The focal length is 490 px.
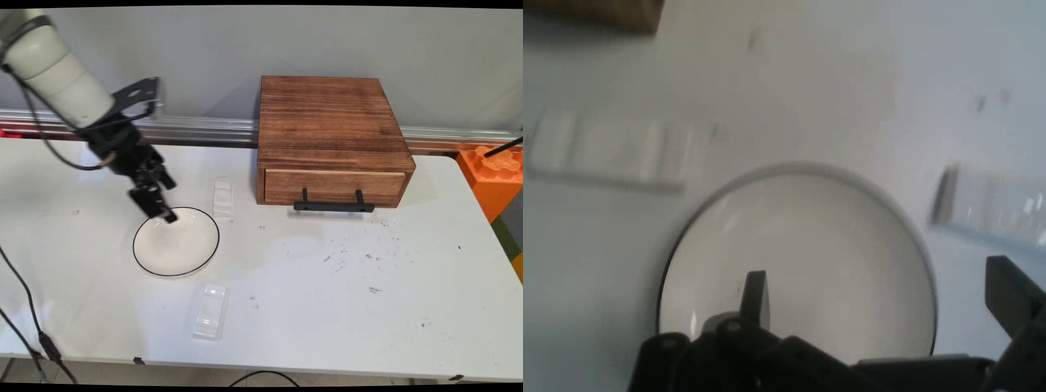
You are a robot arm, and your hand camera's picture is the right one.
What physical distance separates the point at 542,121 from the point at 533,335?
151 mm

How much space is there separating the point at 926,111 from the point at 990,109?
0.167 ft

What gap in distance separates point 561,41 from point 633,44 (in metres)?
0.052

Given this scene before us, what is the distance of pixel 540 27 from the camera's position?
370mm

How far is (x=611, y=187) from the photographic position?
359mm

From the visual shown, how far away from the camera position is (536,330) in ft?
1.131

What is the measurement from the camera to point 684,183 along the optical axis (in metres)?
0.362

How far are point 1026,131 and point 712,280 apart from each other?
265mm

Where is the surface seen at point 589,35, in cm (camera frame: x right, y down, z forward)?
(-14.6, -11.9, 37.2)

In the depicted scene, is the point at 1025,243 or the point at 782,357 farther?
the point at 1025,243

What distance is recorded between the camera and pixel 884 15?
0.385m

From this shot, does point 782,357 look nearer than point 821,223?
Yes

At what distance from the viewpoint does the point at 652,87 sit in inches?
14.59

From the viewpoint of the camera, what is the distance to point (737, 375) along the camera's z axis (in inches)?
4.58

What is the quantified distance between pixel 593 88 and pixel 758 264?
7.02 inches

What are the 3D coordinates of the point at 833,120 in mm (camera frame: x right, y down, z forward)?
(37, -57, 377)

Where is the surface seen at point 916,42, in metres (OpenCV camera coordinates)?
(0.102, -0.119, 0.386)

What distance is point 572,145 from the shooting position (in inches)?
14.09

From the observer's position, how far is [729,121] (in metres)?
0.371

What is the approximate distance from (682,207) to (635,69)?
0.361 ft

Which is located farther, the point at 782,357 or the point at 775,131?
the point at 775,131
